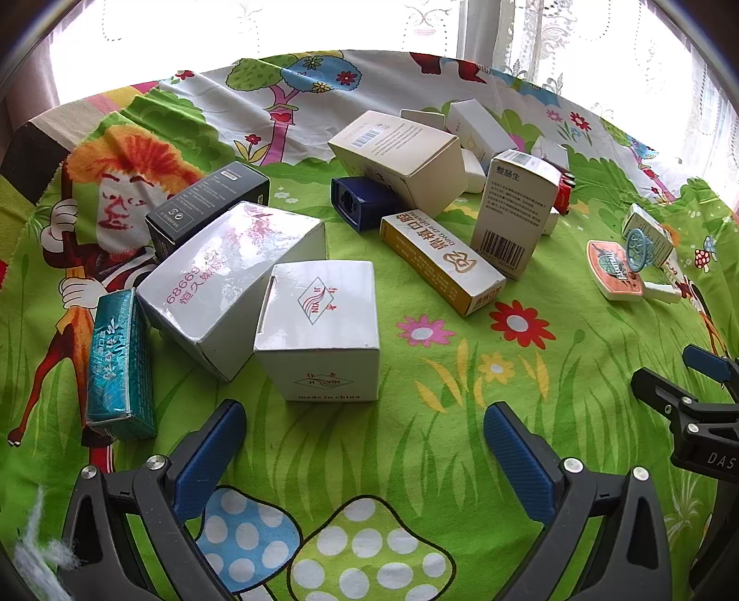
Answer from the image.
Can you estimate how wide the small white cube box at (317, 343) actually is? About 4cm.
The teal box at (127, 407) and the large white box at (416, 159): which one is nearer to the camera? The teal box.
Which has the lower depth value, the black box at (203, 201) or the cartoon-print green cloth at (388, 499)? The cartoon-print green cloth.
